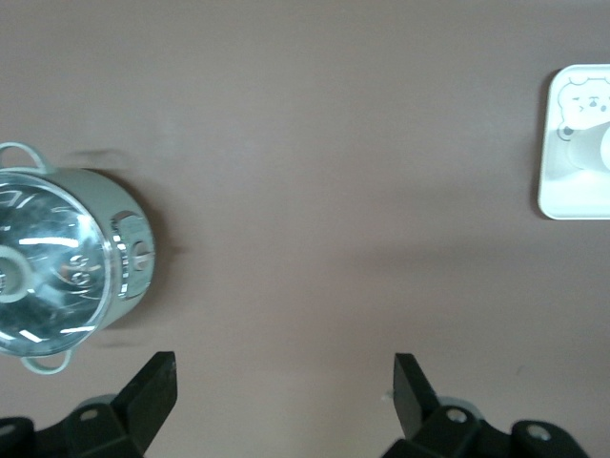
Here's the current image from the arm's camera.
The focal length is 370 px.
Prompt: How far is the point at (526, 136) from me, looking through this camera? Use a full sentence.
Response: The distance from the camera to the point at (526, 136) is 0.546 meters.

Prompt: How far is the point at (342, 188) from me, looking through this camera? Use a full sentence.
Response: The distance from the camera to the point at (342, 188) is 0.569 meters.

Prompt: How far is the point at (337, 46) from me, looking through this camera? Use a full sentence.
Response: The distance from the camera to the point at (337, 46) is 0.534 meters.

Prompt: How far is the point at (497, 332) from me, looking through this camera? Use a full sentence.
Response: The distance from the camera to the point at (497, 332) is 0.599 meters.

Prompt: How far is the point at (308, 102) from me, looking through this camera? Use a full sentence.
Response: The distance from the camera to the point at (308, 102) is 0.549 meters.

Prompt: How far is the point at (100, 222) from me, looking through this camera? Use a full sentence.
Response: The distance from the camera to the point at (100, 222) is 0.457 meters.

